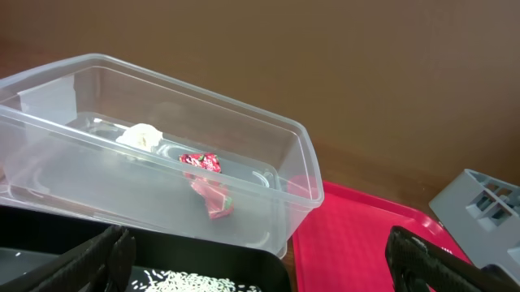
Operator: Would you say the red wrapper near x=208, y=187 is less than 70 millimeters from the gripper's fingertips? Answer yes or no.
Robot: No.
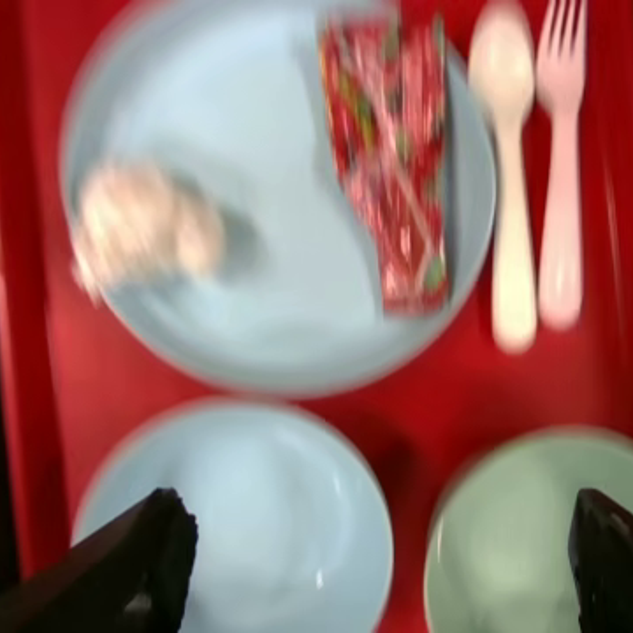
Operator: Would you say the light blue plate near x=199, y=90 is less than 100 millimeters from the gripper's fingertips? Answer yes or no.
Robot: No.
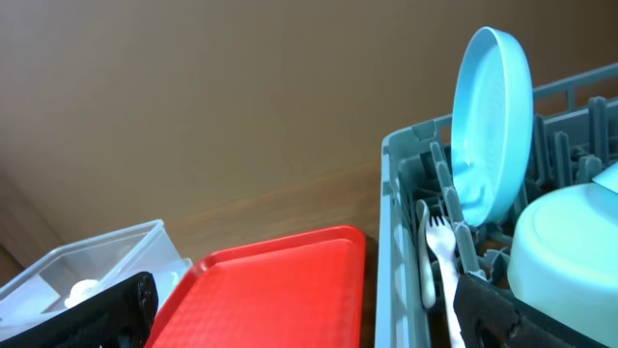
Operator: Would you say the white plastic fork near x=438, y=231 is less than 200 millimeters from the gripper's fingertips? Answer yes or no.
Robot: No.
